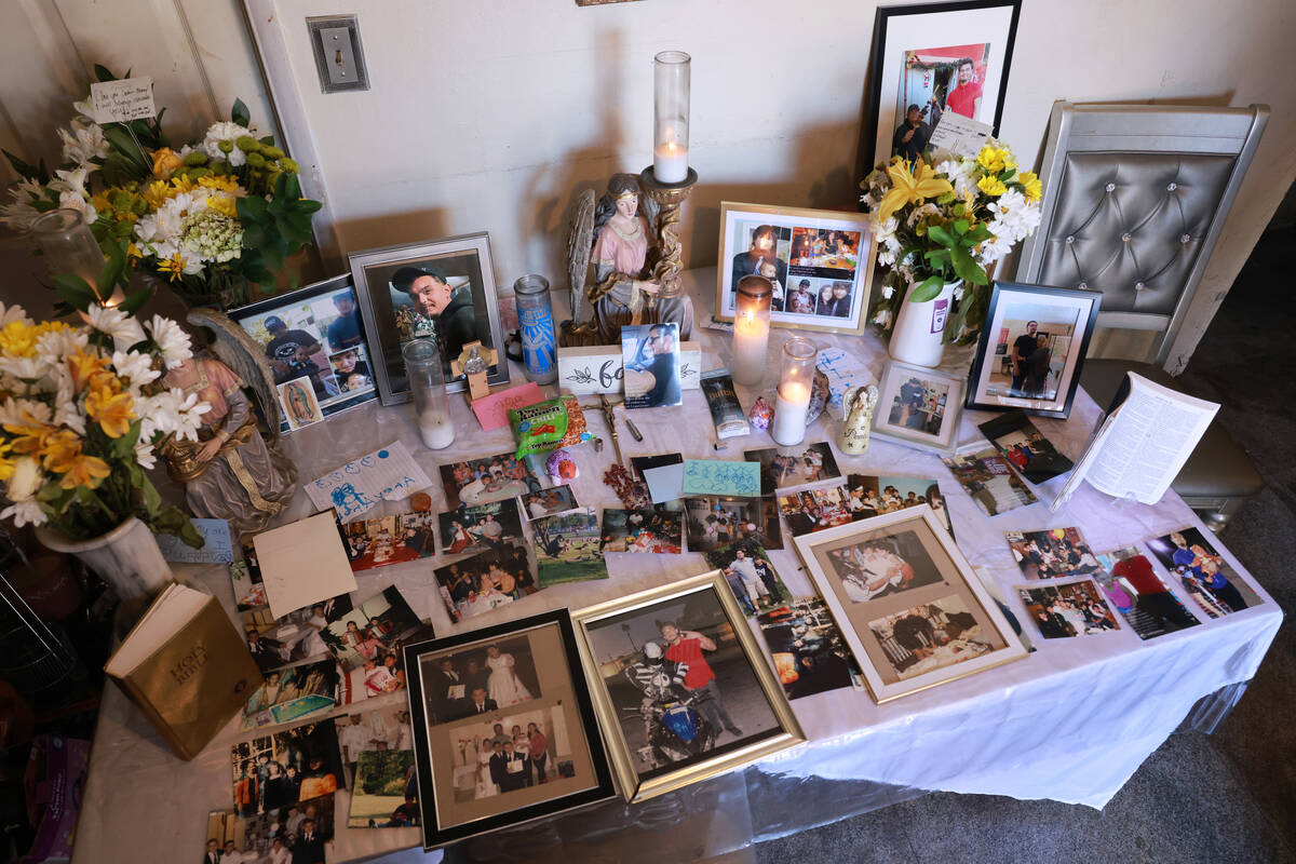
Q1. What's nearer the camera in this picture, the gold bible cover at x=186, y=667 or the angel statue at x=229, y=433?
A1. The gold bible cover

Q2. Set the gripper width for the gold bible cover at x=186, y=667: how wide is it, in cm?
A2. 16.2 centimeters

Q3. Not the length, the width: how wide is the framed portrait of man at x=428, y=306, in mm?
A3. 305 millimeters

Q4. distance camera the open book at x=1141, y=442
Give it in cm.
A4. 134.5 centimeters

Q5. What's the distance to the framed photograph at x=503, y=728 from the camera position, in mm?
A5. 1181 millimeters

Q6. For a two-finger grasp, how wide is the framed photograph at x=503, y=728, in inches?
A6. 10.6 inches

